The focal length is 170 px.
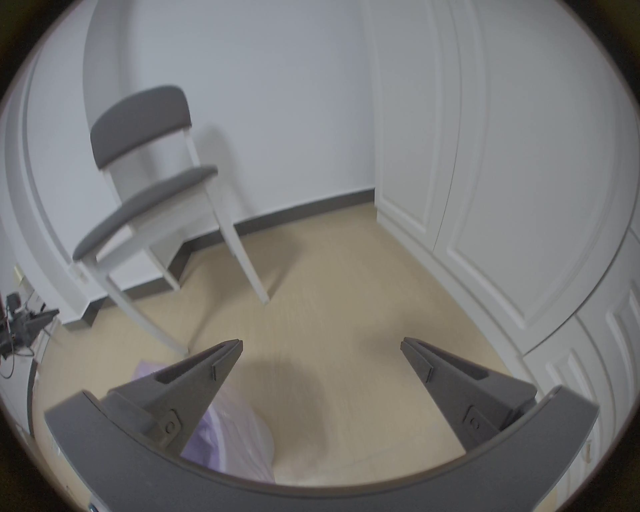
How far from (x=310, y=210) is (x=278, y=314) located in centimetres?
62.3

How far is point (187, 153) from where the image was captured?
60.1 centimetres

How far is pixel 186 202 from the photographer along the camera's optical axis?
11.87 inches

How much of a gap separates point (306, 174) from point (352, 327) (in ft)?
2.42

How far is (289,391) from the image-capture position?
34.9cm

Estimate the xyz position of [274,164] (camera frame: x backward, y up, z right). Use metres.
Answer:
(-0.764, 0.445, -0.211)

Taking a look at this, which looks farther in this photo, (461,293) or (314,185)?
(314,185)

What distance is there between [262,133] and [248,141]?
70mm

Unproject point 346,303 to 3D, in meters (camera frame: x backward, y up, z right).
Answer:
(-0.526, -0.147, 0.086)

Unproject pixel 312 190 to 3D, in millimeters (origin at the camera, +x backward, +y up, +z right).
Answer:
(-894, 354, -34)

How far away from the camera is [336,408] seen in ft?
1.02

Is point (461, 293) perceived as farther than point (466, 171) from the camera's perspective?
Yes

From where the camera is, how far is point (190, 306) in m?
0.59

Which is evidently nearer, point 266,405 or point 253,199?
point 266,405

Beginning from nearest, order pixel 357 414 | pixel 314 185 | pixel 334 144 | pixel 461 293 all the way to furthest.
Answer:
1. pixel 357 414
2. pixel 461 293
3. pixel 334 144
4. pixel 314 185

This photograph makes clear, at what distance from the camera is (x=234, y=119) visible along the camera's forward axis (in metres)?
0.59

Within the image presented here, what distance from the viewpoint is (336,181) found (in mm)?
898

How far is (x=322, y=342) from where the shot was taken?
44.2cm

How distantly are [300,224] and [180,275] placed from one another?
701 mm

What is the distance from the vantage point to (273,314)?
53.0cm

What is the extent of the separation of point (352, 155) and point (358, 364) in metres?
0.92

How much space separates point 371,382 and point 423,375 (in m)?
0.36

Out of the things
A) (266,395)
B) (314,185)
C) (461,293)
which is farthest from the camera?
(314,185)
